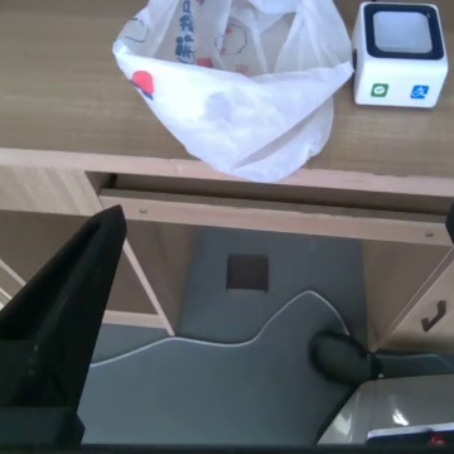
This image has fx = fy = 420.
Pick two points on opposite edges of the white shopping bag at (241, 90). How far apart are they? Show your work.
Real size ≈ 20.5 cm
Endpoints: (140, 90), (334, 90)
Size in pixels = 334 − 140 = 194 px
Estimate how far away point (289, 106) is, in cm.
42.2
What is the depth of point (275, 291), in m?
1.16
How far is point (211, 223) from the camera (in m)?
0.58
